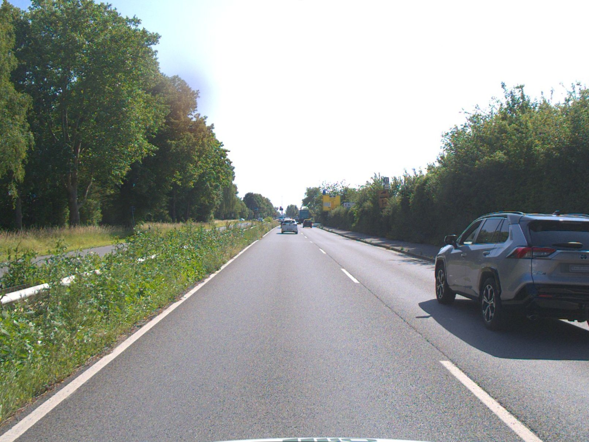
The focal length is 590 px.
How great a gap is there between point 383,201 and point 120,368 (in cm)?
4660

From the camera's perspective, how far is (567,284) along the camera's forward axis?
691 cm

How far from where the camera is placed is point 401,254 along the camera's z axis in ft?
88.8

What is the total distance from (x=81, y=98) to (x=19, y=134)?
23227 mm

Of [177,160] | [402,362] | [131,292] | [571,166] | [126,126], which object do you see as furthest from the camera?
[177,160]

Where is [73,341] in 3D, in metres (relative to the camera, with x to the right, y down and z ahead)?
(-2.27, 1.18, 6.12)

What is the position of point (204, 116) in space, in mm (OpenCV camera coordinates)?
(-9649, -10659, 63987)

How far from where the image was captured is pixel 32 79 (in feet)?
148

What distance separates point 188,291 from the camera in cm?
1213

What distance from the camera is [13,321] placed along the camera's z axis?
17.8 feet

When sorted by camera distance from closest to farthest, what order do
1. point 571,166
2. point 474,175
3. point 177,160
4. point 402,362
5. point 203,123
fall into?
1. point 402,362
2. point 571,166
3. point 474,175
4. point 177,160
5. point 203,123

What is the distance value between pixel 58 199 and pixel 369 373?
64.6 meters

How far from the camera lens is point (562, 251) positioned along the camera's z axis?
22.6ft

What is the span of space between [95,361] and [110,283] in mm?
2091

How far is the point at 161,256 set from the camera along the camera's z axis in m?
12.8

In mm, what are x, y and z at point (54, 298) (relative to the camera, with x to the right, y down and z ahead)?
(-2728, 840, 6785)

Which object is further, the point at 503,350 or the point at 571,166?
the point at 571,166

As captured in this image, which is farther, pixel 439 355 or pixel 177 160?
pixel 177 160

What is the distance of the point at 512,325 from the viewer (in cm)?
781

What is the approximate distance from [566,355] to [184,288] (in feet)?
24.9

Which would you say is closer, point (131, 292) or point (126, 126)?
point (131, 292)

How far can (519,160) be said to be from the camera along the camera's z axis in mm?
21755

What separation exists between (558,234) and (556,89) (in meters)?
18.2
